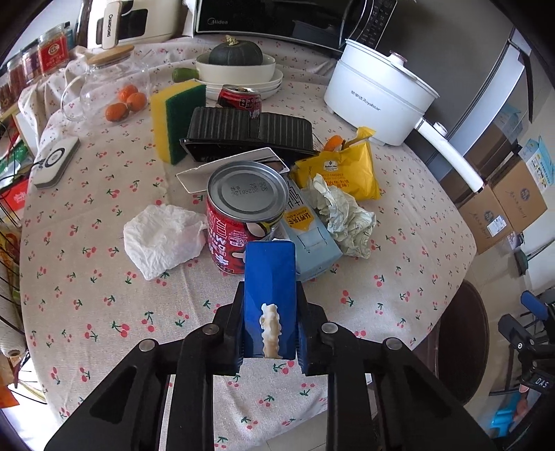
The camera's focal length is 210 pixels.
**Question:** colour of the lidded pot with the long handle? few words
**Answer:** white

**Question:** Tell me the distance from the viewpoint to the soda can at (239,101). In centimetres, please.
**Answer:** 20.6 cm

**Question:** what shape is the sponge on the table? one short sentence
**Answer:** The sponge is a rectangular block.

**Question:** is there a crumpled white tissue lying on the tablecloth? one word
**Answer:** Yes

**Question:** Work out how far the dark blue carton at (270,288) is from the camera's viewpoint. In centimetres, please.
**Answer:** 9.3 cm

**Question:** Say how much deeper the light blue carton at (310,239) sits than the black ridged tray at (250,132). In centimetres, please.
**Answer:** 2.6 cm

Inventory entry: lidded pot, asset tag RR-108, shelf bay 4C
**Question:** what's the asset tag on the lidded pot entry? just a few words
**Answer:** RR-108

